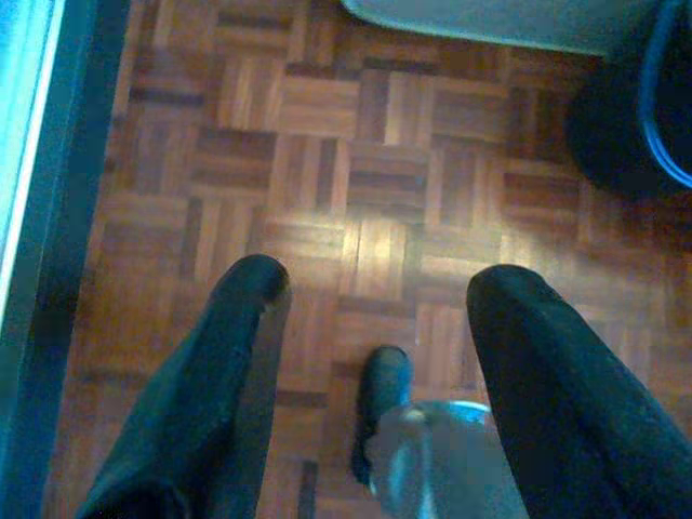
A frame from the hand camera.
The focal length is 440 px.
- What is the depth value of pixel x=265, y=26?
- 714 millimeters
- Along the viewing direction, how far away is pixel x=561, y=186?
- 689 millimeters
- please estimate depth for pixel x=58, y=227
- 606 millimeters
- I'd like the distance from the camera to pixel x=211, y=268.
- 668 millimeters
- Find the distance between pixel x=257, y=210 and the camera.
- 680 millimeters
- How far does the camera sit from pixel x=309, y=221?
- 680 millimeters
